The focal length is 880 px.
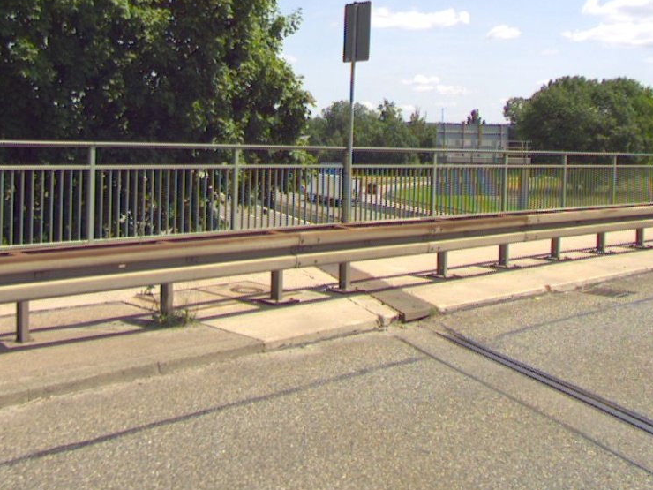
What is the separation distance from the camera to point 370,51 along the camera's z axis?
13.6m

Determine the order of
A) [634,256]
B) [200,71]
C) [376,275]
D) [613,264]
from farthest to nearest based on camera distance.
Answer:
[200,71] → [634,256] → [613,264] → [376,275]

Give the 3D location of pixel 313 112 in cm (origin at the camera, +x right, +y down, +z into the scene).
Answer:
(-24, -234, 1626)

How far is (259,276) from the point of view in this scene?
918 centimetres

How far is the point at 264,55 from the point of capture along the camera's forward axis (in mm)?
14203

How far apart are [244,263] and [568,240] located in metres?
7.62

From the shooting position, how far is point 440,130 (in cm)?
5505

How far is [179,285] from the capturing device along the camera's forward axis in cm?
829

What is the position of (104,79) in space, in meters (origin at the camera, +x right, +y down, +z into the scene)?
(-3.32, -2.37, 12.71)

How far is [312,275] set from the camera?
9353 mm

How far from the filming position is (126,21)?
12.7 metres

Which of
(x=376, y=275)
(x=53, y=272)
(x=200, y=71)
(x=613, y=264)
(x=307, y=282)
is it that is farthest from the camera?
(x=200, y=71)

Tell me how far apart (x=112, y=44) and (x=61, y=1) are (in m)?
1.19

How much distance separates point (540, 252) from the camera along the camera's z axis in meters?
12.1

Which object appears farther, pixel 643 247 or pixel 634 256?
pixel 643 247

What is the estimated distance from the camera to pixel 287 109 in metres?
16.5

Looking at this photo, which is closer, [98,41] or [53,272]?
[53,272]

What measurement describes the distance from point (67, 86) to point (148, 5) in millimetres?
1729

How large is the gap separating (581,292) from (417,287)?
1.83 meters

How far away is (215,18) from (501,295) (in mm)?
6564

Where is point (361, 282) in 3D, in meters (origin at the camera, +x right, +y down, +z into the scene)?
(0.32, 0.35, 9.05)

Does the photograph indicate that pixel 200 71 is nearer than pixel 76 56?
No

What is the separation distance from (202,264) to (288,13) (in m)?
10.2
